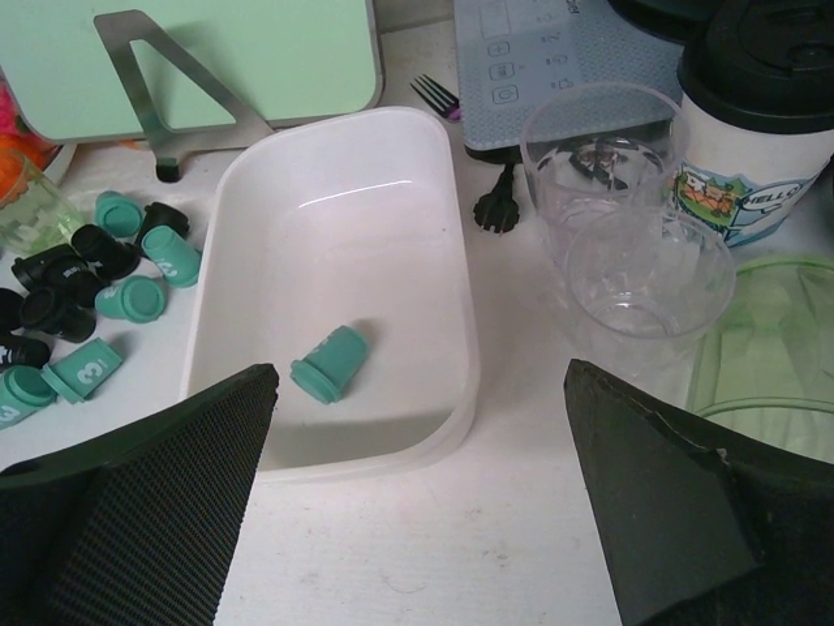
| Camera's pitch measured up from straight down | 32° |
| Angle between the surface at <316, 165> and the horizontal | 82° |
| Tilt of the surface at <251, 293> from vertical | 6° |
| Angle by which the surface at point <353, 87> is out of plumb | 29° |
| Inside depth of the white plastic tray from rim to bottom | 2.5 in |
